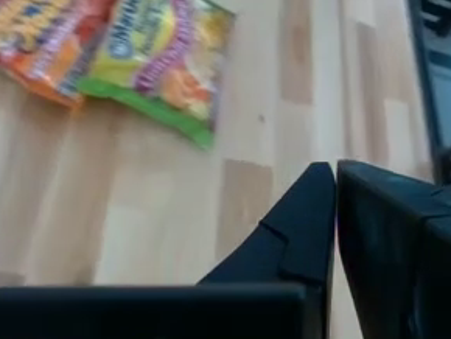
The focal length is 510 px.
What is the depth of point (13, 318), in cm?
3.5
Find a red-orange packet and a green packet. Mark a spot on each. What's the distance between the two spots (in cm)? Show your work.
Red-orange packet: pixel (27, 24), depth: about 38.8 cm
Green packet: pixel (154, 70), depth: about 40.7 cm
Difference across the image: about 10.1 cm
Depth difference = 40.7 - 38.8 = 1.9 cm
Straight-line distance = sqrt(difference across the image^2 + depth difference^2) = sqrt(10.1^2 + 1.9^2) = 10.3 cm
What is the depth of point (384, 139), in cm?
53.4
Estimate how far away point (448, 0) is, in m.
0.912
